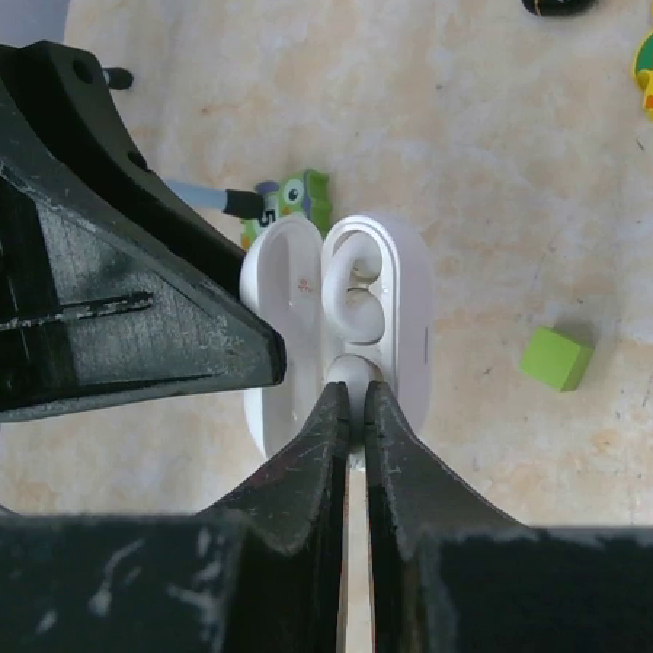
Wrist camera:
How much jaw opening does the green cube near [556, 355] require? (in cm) 2.9 cm.
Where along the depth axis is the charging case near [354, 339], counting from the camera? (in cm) 15.4 cm.
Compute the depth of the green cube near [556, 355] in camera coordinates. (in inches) 12.2 in.
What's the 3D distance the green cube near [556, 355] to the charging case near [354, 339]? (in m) 0.182 m.
